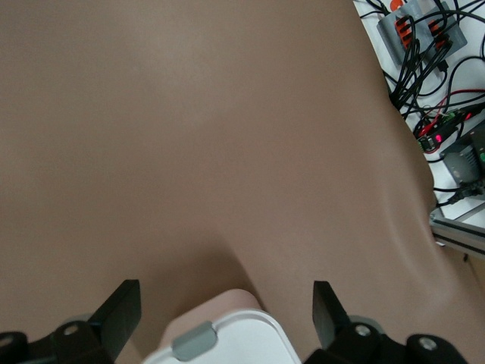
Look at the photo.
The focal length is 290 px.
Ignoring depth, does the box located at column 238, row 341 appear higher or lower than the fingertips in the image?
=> lower
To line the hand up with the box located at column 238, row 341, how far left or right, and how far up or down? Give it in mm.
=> right: 0 mm; down: 191 mm
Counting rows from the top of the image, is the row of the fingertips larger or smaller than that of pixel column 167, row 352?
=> smaller
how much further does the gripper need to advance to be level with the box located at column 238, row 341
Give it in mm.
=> 250 mm
